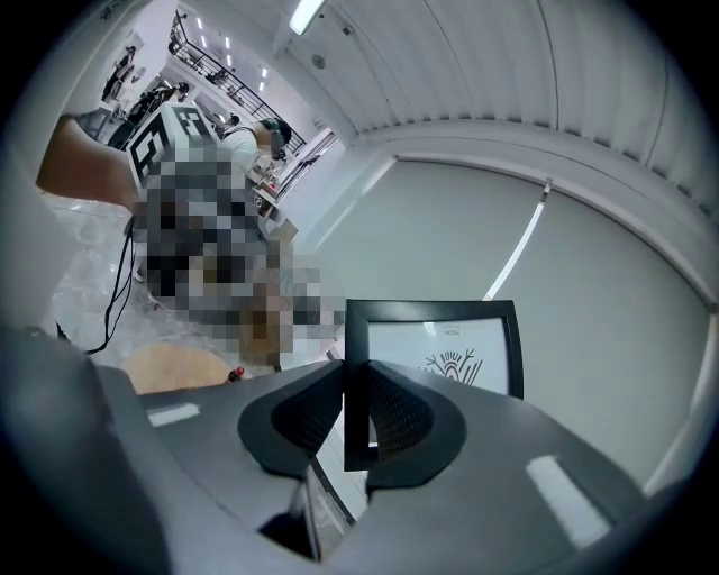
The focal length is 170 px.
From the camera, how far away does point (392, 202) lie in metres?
1.62

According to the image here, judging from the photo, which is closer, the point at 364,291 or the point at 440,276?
the point at 440,276

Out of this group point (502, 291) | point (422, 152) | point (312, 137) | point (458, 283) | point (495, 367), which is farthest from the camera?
point (312, 137)

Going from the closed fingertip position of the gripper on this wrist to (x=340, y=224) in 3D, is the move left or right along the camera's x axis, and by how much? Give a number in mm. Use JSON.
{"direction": "left", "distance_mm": 202}

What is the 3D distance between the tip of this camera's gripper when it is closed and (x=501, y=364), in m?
0.14

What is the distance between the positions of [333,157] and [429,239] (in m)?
2.84

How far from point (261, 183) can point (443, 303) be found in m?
3.88

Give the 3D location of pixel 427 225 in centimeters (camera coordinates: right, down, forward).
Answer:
(56.0, -49.2, 127.8)

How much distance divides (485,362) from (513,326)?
47 millimetres

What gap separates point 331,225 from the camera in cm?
205.1

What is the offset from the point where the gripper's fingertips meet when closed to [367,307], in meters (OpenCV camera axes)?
(0.014, -0.037, 0.023)

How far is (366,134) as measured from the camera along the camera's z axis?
2.18 meters

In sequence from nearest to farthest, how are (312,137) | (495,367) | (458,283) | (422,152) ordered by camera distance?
(495,367)
(458,283)
(422,152)
(312,137)

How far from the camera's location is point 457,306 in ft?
0.42

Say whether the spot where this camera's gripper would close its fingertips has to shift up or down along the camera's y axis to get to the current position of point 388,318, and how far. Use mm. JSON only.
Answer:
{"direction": "up", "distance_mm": 28}

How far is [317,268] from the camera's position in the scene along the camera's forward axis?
189.5 cm

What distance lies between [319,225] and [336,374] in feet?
6.85

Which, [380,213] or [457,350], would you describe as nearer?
[457,350]

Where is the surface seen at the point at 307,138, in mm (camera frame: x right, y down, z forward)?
(-1971, -5709, 5232)

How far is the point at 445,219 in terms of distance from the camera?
1197 millimetres

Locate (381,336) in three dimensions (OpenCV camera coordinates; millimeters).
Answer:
(17, 38, 123)

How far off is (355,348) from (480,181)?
5.606ft

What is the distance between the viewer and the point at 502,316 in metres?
0.13

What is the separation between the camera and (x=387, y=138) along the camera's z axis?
1.86 m

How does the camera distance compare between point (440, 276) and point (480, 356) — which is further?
point (440, 276)

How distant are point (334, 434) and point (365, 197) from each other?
2.26 metres

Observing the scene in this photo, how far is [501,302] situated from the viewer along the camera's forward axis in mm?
131
